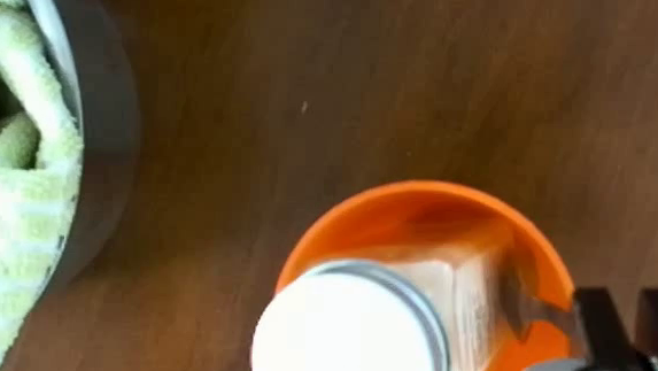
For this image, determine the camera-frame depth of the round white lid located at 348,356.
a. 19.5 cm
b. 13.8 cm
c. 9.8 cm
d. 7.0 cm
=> a
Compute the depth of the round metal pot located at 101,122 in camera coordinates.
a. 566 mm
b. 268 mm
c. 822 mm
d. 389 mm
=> b
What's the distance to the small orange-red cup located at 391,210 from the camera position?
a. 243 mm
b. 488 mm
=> a
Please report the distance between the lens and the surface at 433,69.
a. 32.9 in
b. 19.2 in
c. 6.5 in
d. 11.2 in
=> d
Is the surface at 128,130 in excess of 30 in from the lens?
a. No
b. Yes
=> a
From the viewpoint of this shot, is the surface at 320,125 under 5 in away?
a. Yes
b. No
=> b
